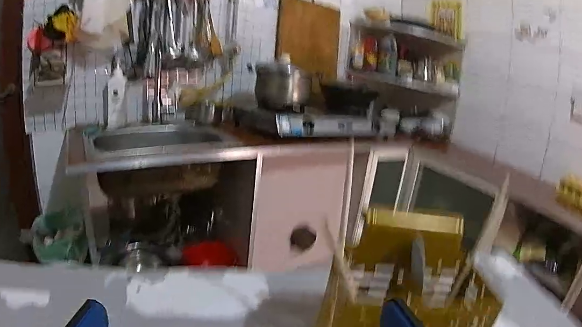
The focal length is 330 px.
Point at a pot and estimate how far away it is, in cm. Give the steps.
Position in the image: (282, 86)
Edge pixels: (255, 82), (311, 82)
Span in the image = 311 - 255 = 56 px
True span ≈ 22.8 cm
Depth = focal length × true span / span in the image = 330 × 22.8 / 56 = 134.4 cm
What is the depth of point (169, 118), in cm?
140.2
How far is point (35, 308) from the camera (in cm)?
33.2
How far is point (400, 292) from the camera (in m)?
0.288
